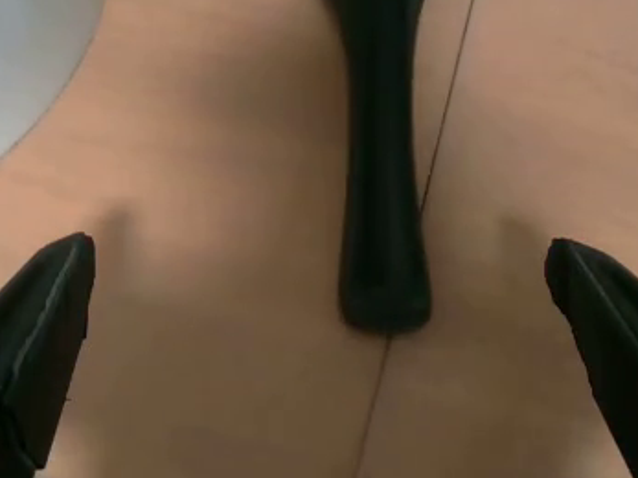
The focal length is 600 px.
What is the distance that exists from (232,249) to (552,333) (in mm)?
88

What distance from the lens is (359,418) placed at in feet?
0.492

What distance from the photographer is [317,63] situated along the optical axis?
194 mm

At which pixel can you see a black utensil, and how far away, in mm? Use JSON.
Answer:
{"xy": [385, 160], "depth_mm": 171}

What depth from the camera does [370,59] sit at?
0.180 m

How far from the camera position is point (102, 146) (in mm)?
178

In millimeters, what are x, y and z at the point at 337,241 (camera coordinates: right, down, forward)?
(5, 1, 169)

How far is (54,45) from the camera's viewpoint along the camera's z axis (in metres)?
0.174

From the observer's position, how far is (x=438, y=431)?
0.150m

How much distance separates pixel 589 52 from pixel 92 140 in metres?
0.161

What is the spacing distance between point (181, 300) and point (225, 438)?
0.038m

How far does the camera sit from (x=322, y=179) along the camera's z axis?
177mm

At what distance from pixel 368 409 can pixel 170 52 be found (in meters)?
0.126

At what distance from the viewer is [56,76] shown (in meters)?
0.178

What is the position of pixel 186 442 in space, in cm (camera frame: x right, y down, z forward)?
(-3.3, 5.0, 14.5)
